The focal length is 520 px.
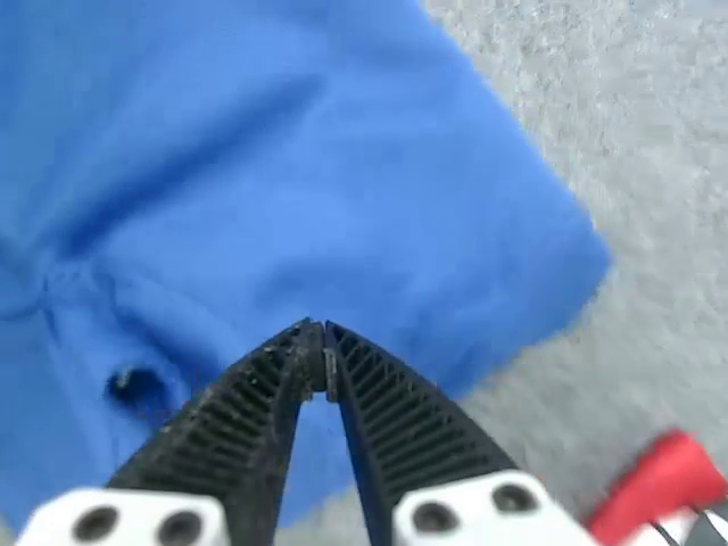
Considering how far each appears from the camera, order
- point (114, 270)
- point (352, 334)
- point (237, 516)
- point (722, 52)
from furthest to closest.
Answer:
point (722, 52) → point (114, 270) → point (352, 334) → point (237, 516)

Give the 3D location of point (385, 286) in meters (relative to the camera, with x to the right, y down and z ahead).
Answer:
(0.010, 0.008, 0.195)

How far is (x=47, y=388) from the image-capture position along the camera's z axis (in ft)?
0.581

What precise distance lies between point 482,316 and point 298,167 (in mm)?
90

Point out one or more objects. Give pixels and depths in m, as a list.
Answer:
- red shirt [666, 484]: 0.223 m

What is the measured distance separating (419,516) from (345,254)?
125 millimetres

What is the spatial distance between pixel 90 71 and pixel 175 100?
0.028 metres

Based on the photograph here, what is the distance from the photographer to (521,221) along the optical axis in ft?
0.653

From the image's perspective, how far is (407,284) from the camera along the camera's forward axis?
7.73 inches

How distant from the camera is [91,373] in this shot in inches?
6.97

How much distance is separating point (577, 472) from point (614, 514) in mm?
21

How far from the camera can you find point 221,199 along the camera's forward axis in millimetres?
184

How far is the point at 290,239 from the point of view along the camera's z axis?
7.44 inches

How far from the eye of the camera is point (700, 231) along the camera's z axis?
0.233m

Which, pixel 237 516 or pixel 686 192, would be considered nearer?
pixel 237 516

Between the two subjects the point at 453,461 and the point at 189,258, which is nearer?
the point at 453,461

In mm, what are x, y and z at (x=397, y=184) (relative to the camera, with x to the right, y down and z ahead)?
(15, -31, 196)

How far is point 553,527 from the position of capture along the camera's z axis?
7.3cm
